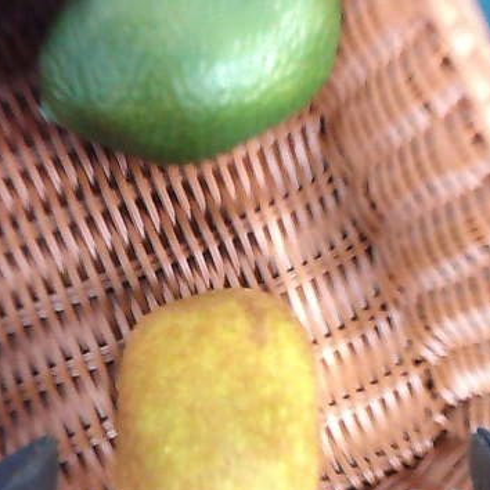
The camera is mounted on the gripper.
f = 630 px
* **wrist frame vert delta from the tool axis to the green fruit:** Up: 7.3 cm.
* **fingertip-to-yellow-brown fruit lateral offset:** Left: 1.3 cm.
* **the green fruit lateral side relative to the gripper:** Left.
